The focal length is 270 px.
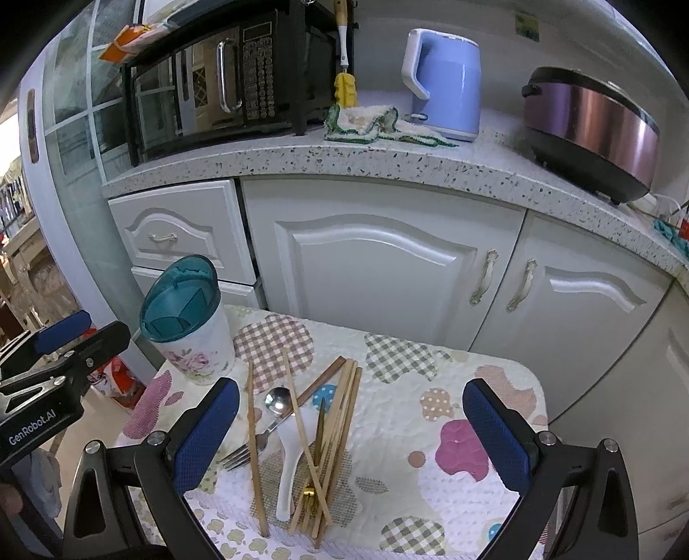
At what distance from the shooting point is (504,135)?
537 millimetres

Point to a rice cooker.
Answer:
(594, 129)

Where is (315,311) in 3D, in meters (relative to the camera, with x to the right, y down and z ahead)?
(-0.065, 0.011, 0.540)

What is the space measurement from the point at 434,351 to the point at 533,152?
1.682 ft

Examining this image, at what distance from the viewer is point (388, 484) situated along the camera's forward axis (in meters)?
0.242

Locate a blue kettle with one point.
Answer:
(448, 82)

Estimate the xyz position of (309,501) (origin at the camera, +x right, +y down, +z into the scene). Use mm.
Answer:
(-40, 206, 222)

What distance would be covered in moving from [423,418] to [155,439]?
1.000 feet

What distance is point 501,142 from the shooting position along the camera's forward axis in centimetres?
55.3

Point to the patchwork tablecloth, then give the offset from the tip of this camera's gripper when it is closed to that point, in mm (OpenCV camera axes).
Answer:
[452, 431], offset (130, 120, 157)

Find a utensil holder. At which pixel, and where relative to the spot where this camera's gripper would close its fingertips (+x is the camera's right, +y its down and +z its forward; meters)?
(190, 328), offset (-0.176, -0.012, 0.128)

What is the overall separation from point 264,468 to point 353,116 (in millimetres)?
493

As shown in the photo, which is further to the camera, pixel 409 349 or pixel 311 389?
pixel 409 349

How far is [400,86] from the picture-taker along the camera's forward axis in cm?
53.6

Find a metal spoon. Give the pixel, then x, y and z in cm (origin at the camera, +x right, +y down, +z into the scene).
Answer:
(277,401), at (-8.6, 11.6, 30.1)

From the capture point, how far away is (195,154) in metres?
0.378

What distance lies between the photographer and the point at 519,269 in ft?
1.167

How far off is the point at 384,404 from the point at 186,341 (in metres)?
0.251

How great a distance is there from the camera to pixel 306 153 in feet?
0.999

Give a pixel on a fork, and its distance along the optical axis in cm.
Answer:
(239, 459), 25.7 cm

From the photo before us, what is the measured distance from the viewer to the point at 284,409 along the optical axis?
0.979 ft

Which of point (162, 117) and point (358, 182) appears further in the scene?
point (162, 117)

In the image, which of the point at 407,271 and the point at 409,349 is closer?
the point at 409,349
